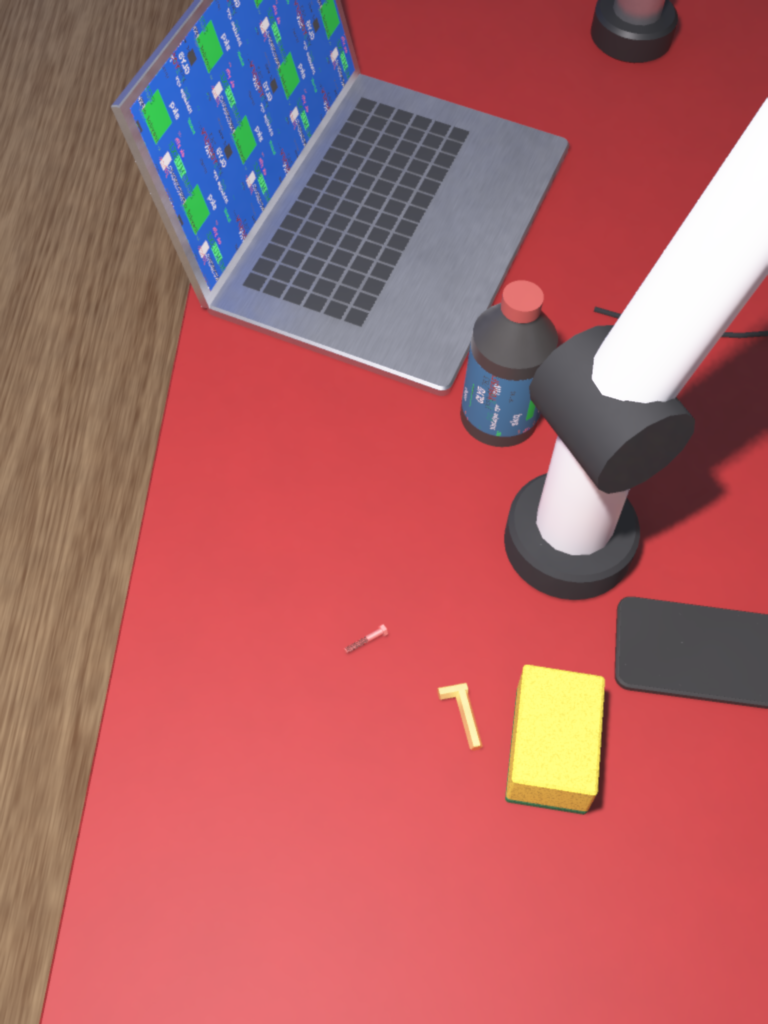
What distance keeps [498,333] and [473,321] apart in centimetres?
14.9

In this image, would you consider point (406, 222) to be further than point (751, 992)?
Yes

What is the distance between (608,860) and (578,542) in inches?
8.86

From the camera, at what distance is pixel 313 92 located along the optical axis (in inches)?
48.12

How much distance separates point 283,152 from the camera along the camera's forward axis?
46.97 inches

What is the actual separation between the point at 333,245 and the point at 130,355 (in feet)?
3.151

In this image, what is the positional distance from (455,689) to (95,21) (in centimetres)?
194.6

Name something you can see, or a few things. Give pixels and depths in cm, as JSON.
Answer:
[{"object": "bottle", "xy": [506, 367], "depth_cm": 99.4}, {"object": "sponge", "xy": [555, 740], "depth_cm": 90.0}]

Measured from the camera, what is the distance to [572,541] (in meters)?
0.972

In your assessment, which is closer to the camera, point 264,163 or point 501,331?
point 501,331

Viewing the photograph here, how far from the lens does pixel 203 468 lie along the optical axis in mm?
1055

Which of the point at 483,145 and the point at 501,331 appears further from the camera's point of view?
the point at 483,145

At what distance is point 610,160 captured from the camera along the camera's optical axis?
1264mm

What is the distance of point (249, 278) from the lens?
1.146m

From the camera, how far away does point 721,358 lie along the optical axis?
114.0 cm

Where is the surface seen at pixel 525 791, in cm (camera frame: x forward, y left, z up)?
(89.5, -9.5, -18.8)

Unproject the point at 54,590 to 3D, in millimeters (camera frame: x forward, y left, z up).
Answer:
(1841, 455, -108)

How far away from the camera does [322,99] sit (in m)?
1.239
